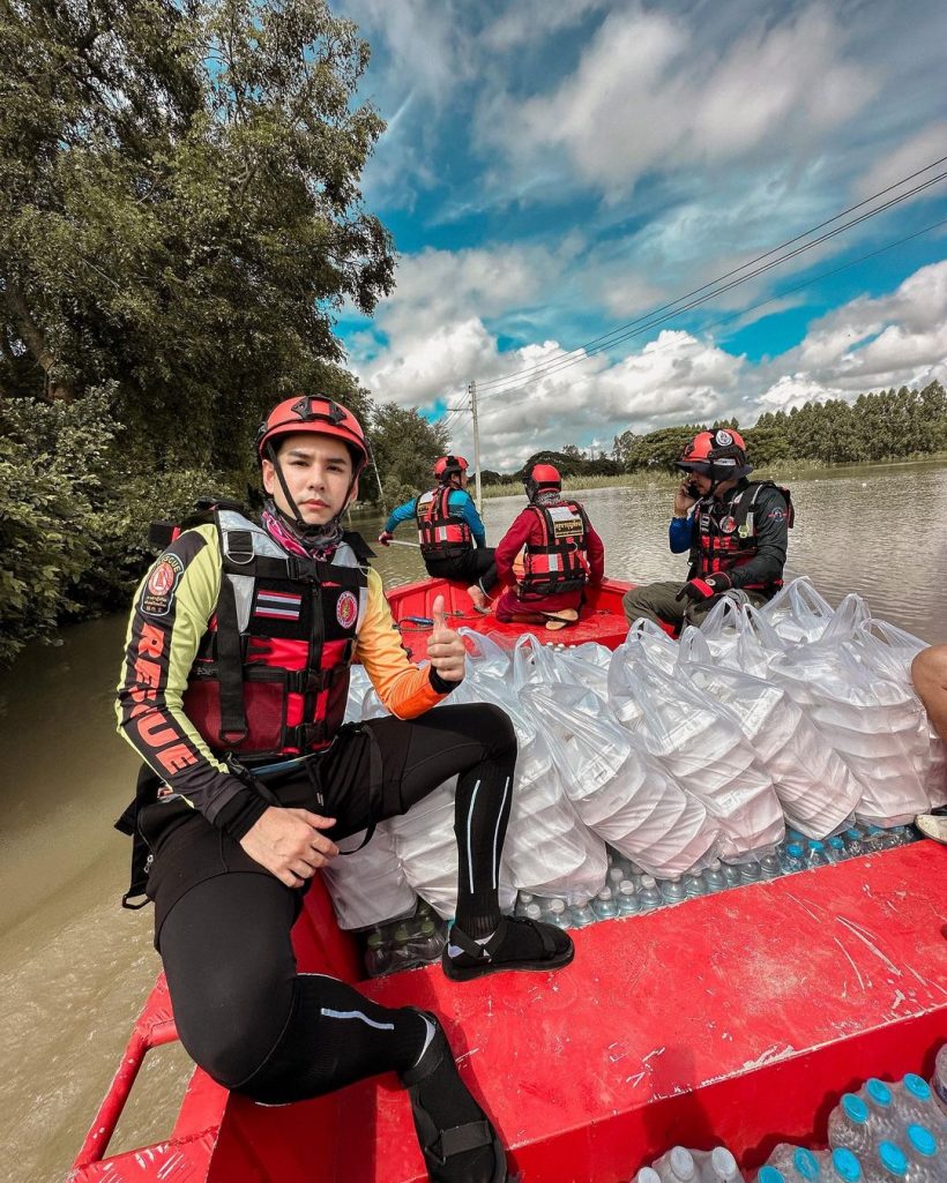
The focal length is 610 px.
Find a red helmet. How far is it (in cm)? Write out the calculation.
Pixel: (315, 422)
Edges: (267, 417), (364, 434)
Size in the image = √((364 - 267)² + (434 - 417)²) = 98 px
Physical size ≈ 21.0 cm
Distance from the camera = focal length · physical size / size in the image = 610 · 21.0 / 98 = 130.7 cm
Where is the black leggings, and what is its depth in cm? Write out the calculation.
Pixel: (259, 916)
Edges: (209, 1073), (501, 711)
Size in the image = √((501 - 209)² + (1073 - 711)²) = 465 px
Physical size ≈ 73.1 cm
Distance from the camera = focal length · physical size / size in the image = 610 · 73.1 / 465 = 95.9 cm
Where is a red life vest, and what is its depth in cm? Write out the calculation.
Pixel: (276, 645)
Edges: (252, 756), (295, 555)
Size in the image = √((295 - 252)² + (756 - 555)²) = 206 px
Physical size ≈ 40.5 cm
Distance from the camera = focal length · physical size / size in the image = 610 · 40.5 / 206 = 119.9 cm
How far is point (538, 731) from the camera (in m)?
1.306
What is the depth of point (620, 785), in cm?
126.6
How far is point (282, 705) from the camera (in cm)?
119.1
